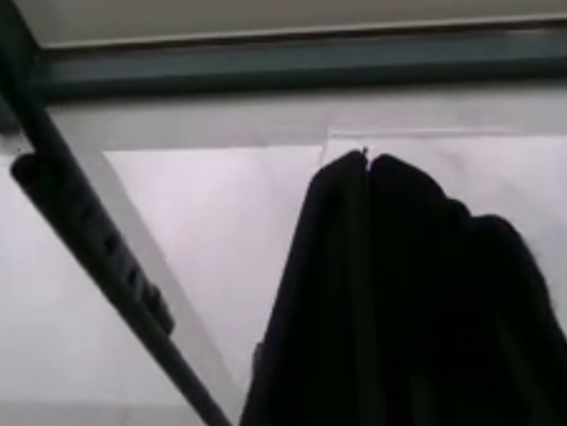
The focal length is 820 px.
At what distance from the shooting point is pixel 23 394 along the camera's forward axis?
1287 mm

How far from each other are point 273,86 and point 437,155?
0.339 m

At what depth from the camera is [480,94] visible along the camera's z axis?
4.753ft

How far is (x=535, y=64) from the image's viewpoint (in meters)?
1.412

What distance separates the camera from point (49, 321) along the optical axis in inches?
53.29

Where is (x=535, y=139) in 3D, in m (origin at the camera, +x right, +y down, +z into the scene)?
(0.425, -0.124, 1.381)

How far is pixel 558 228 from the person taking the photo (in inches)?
50.68

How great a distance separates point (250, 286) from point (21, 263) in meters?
0.412

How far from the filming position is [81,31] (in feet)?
5.201

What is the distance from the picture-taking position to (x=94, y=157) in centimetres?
152.5

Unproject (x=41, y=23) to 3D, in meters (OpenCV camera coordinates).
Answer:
(-0.467, -0.365, 1.583)

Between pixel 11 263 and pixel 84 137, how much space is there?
27.6 cm

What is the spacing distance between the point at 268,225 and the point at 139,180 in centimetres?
26.6

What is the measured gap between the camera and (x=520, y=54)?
55.65 inches

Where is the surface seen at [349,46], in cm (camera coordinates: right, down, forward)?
(11.8, -30.3, 149.3)

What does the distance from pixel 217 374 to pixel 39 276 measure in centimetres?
37.9

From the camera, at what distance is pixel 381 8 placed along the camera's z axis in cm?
146.3

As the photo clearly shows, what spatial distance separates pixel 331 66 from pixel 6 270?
674 millimetres
